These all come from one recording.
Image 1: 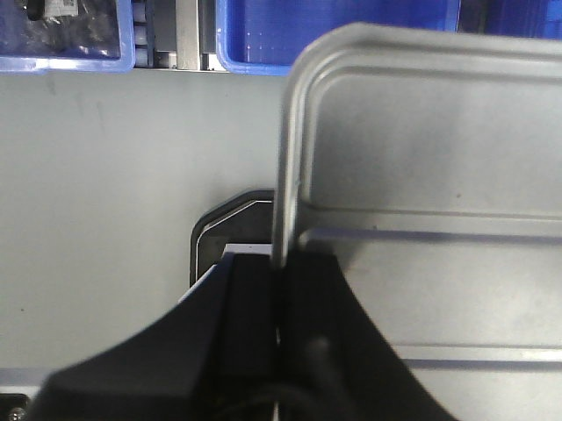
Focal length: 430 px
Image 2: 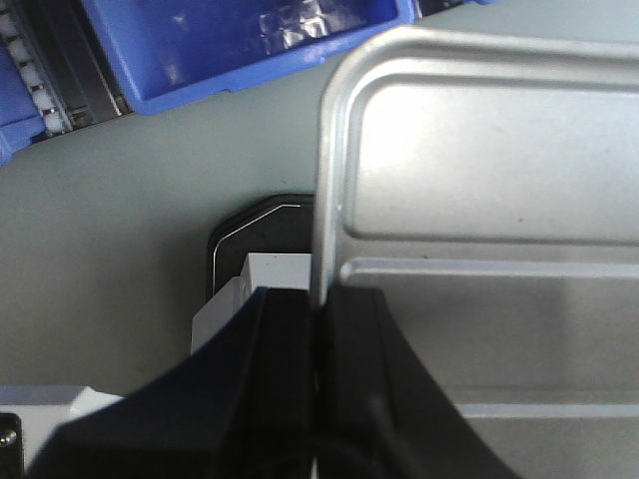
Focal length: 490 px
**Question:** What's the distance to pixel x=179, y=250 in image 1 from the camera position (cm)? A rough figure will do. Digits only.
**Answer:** 107

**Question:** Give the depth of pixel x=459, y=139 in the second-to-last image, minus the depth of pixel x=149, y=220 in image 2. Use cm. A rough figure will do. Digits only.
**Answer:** -87

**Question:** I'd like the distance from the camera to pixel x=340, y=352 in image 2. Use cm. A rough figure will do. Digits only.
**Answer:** 9

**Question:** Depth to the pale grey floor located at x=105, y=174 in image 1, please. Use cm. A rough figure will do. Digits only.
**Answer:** 102

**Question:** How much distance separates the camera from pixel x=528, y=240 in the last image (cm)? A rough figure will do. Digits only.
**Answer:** 13

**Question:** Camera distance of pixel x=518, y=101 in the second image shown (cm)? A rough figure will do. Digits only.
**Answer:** 12

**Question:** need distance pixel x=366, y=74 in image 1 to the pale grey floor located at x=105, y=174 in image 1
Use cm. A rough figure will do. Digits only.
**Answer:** 99

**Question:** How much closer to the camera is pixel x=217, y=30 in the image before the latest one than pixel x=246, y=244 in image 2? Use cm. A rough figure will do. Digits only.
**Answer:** 29

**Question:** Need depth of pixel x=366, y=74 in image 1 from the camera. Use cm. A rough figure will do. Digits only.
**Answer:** 12

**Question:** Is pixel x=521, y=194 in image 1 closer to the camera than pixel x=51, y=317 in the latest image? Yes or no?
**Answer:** yes

